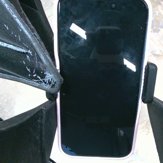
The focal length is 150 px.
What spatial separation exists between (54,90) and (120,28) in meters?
0.069

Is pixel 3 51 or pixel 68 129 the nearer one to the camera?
pixel 3 51

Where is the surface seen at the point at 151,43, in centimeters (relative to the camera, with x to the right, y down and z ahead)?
(18.2, -9.8, 36.0)

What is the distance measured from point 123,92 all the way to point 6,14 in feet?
0.329

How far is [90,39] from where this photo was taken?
116mm

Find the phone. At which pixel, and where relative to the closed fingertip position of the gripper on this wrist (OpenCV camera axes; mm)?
(103, 78), offset (-5, -20, -26)

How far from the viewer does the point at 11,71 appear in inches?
4.55

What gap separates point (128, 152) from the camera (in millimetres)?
133

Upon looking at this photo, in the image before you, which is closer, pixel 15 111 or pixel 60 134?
pixel 60 134

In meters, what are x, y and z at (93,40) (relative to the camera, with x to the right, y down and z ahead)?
(0.009, -0.032, 0.116)

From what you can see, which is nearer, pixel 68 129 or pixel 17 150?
pixel 17 150

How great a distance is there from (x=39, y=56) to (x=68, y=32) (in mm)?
29

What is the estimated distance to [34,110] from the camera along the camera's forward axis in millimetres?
109

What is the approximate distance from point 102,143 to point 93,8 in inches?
4.47

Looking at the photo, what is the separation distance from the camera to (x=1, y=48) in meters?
0.113

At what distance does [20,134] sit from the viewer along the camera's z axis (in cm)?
8.3

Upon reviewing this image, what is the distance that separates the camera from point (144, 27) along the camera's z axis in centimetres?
10.7

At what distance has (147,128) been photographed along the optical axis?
0.329 m
